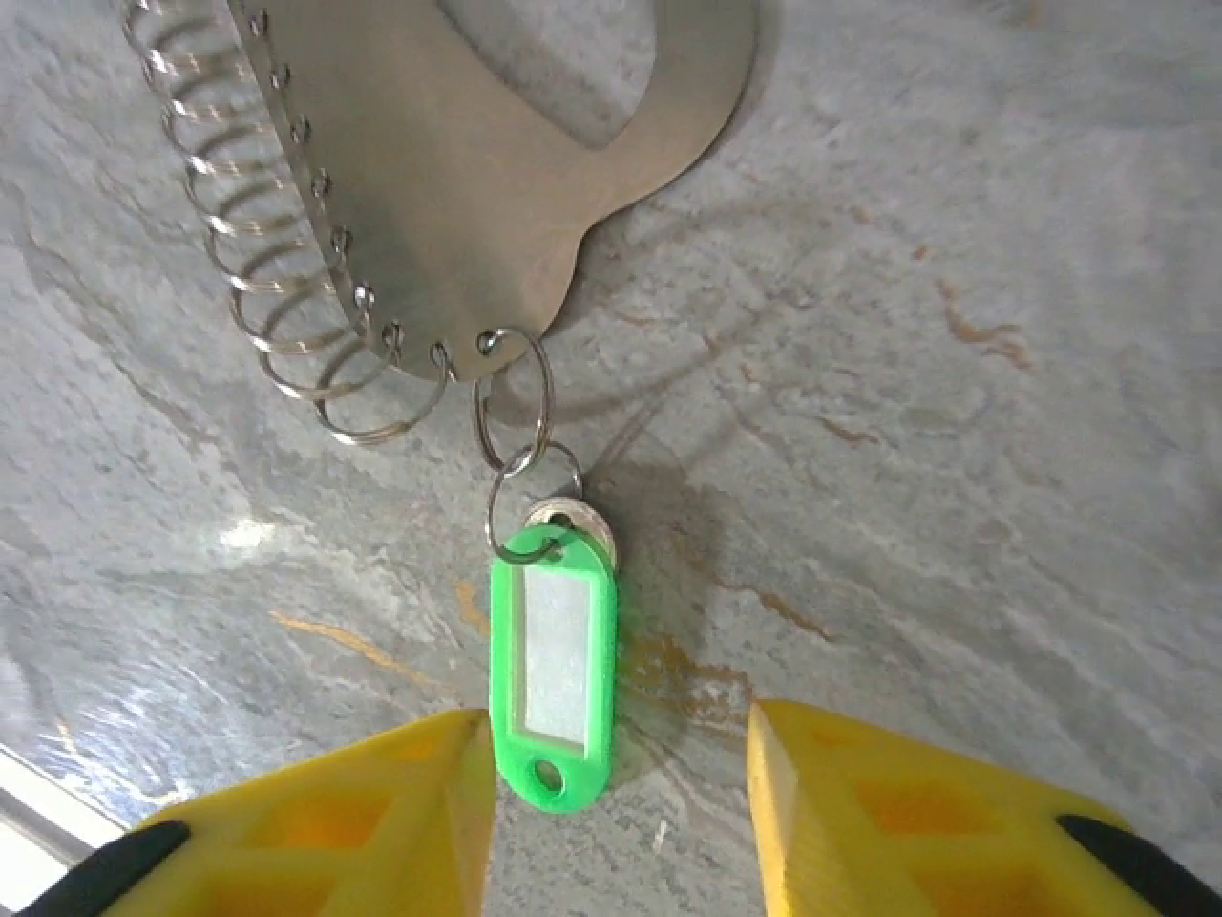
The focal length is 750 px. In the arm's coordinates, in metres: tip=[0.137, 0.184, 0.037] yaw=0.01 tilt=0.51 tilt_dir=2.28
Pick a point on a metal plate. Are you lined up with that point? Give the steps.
Metal plate: pixel (464, 199)
Going straight down, the gripper lands at: (675, 674)
Gap right in the image ≈ -0.033 m
Gap up in the image ≈ 0.076 m
Image right, in the arm's axes = (cos(yaw), sin(yaw)) = (cos(0.01), sin(0.01)) = (1.000, 0.010)
Image up, in the arm's axes = (-sin(yaw), cos(yaw)) = (-0.010, 1.000)
Move = gap right × image right + gap up × image up = -0.033 × (1.000, 0.010) + 0.076 × (-0.010, 1.000) = (-0.034, 0.076) m
New position = tip + move = (0.137, 0.184) + (-0.034, 0.076) = (0.103, 0.260) m
Distance to move = √((-0.034)² + 0.076²) = 0.083 m
Lined up (within 0.02 m)? 0.083 ≥ 0.02, so no
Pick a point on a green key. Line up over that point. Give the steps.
Green key: pixel (554, 602)
Going straight down, the gripper lands at: (675, 674)
Gap right in the image ≈ -0.019 m
Gap up in the image ≈ 0.011 m
Image right, in the arm's axes = (cos(yaw), sin(yaw)) = (cos(0.01), sin(0.01)) = (1.000, 0.010)
Image up, in the arm's axes = (-sin(yaw), cos(yaw)) = (-0.010, 1.000)
Move = gap right × image right + gap up × image up = -0.019 × (1.000, 0.010) + 0.011 × (-0.010, 1.000) = (-0.019, 0.011) m
New position = tip + move = (0.137, 0.184) + (-0.019, 0.011) = (0.118, 0.195) m
Distance to move = √((-0.019)² + 0.011²) = 0.022 m
Lined up already (within 0.02 m)? 0.022 ≥ 0.02, so no
